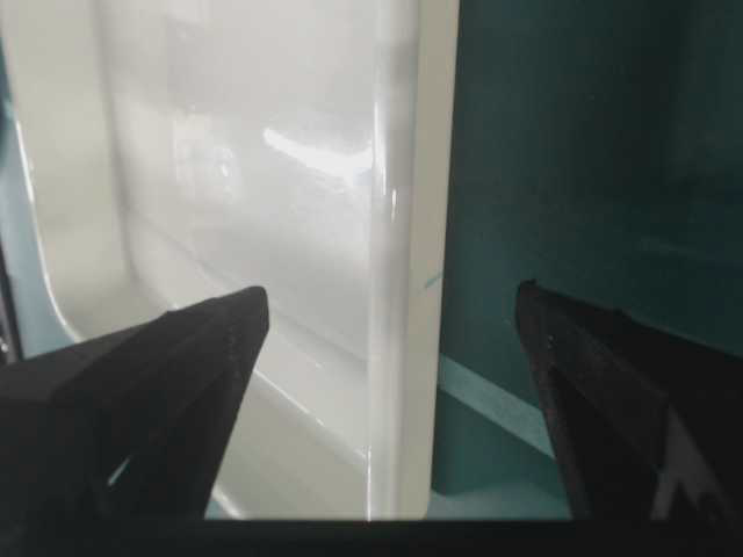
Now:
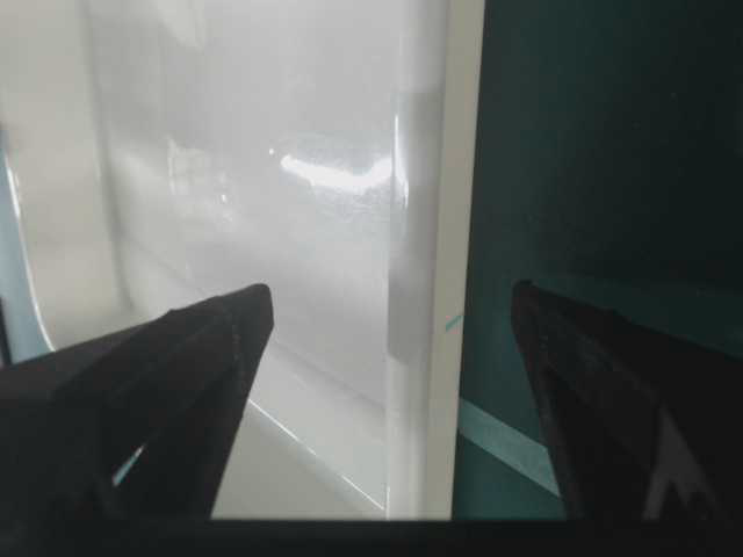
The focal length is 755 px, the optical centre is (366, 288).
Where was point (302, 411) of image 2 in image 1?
[297, 373]
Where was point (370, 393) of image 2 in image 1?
[358, 355]
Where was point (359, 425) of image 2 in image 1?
[348, 385]
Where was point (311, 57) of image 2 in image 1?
[302, 47]
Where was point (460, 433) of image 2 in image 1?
[439, 387]
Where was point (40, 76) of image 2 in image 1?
[50, 61]
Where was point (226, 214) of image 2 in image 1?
[227, 191]
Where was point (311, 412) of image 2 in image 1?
[305, 374]
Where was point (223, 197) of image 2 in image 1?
[223, 176]
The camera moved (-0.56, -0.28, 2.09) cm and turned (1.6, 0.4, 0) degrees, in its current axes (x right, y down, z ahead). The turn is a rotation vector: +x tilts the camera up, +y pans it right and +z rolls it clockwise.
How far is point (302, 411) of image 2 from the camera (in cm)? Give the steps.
Match in image 1: (297, 373)
Lens distortion: small
Without the rotation = (297, 373) rotated by (-1.6, -0.4, 0) degrees = (291, 394)
Shift in y = 394 − 411 = -17 px
Pixels from centre = 394 − 288 = 106 px
Depth = (focal length × move down − pixels from centre × move ahead) ÷ shift = (755 × (-0.28) − 106 × 2.09) ÷ (-17) = (-211.4 − 221.54) ÷ (-17) = -432.94 ÷ (-17) = 25.5 cm
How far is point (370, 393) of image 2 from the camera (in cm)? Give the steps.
Match in image 1: (358, 355)
Lens distortion: small
Without the rotation = (358, 355) rotated by (-1.6, -0.4, 0) degrees = (353, 376)
Shift in x = 353 − 370 = -17 px
Pixels from centre = 353 − 366 = -13 px
Depth = (focal length × move right − pixels from centre × move ahead) ÷ shift = (755 × (-0.56) − (-13) × 2.09) ÷ (-17) = (-422.8 − (-27.17)) ÷ (-17) = -395.63 ÷ (-17) = 23.3 cm
